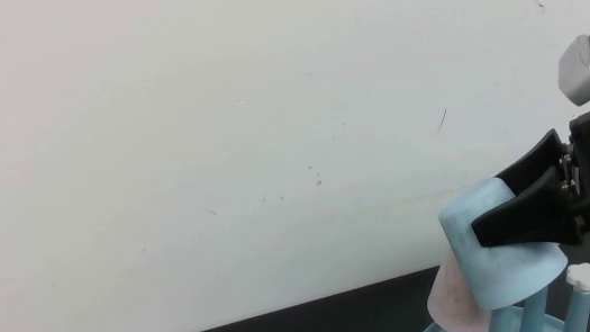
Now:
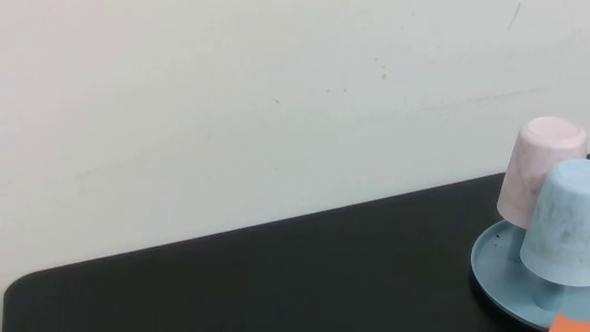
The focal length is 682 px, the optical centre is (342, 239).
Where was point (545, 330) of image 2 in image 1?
out of view
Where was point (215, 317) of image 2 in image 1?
out of view
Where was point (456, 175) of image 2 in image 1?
[397, 269]
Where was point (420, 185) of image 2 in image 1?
[362, 281]
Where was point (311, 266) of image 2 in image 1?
out of view
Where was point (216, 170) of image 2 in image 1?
[153, 282]
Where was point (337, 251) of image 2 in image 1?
out of view
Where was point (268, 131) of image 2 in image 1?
[205, 240]
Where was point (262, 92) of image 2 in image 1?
[198, 205]
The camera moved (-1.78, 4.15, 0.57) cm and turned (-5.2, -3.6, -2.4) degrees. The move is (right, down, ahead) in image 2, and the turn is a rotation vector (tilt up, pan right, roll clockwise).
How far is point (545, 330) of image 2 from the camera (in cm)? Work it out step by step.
Match in image 1: out of view, so can't triangulate
Depth by eye ≈ 59.6 cm
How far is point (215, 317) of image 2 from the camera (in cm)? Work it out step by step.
Match in image 1: out of view, so can't triangulate
Depth by eye ≈ 58.9 cm
